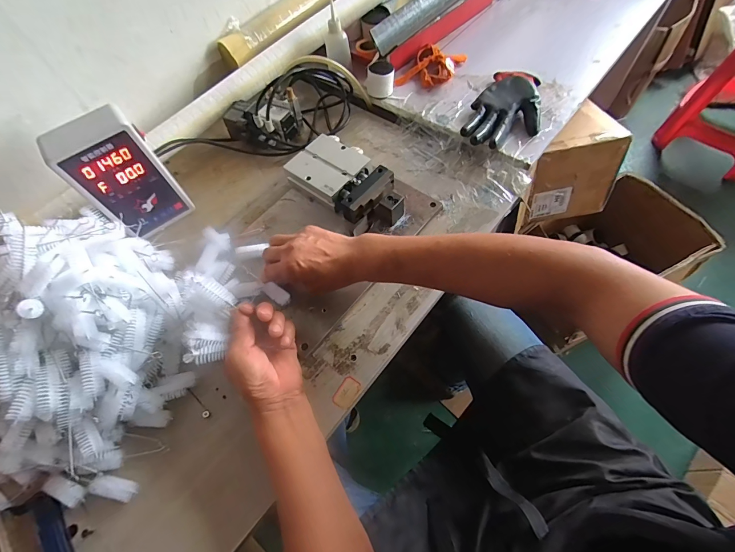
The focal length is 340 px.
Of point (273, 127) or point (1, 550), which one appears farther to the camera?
point (273, 127)

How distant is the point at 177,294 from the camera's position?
0.460 meters

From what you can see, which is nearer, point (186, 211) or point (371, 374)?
point (371, 374)

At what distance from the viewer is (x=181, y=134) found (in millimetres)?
624

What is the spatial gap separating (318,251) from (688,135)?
6.282ft

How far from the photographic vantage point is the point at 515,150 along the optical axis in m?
0.580

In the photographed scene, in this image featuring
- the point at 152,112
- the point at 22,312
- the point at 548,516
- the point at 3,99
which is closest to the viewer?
the point at 22,312

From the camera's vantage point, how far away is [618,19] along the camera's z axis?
0.789 meters

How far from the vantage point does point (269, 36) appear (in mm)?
687

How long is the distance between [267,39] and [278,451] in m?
0.735

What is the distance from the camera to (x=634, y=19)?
0.767 metres

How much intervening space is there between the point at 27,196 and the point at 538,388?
87.7cm

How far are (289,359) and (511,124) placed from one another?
1.730 feet

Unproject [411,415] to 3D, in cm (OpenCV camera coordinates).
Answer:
(13.5, 43.2, 106.9)

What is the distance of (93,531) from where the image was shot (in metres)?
0.384

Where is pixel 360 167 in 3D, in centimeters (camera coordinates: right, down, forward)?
(-1.1, -17.2, 55.0)

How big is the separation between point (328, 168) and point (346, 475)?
1.735 ft

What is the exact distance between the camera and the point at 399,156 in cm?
62.9

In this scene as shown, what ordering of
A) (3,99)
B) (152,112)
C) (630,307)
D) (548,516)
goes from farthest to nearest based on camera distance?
(152,112), (3,99), (548,516), (630,307)

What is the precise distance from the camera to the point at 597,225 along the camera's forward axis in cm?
116.2

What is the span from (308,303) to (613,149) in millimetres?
765

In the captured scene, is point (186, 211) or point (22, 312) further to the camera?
point (186, 211)

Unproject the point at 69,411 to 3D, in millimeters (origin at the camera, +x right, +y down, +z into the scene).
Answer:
(-317, 144, 367)
